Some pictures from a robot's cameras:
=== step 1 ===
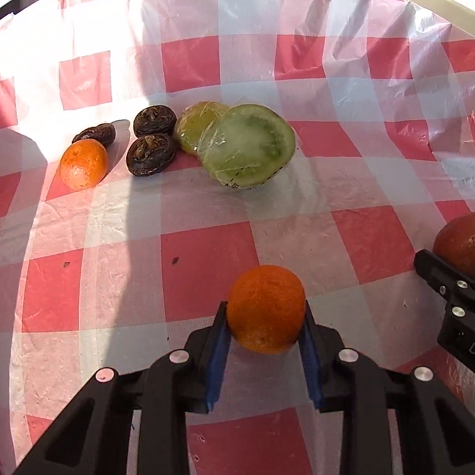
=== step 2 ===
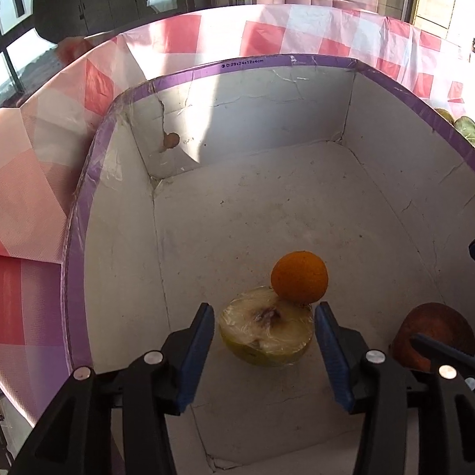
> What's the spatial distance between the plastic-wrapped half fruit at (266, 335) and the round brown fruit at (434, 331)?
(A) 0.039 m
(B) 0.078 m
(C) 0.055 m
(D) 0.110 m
D
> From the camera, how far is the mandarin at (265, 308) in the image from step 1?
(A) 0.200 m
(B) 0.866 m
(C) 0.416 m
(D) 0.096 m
D
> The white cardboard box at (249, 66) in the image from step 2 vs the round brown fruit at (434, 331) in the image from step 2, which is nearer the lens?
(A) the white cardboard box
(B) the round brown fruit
B
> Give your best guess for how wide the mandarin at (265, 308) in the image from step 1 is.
0.032 m
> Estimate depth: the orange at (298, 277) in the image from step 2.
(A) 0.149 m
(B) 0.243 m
A
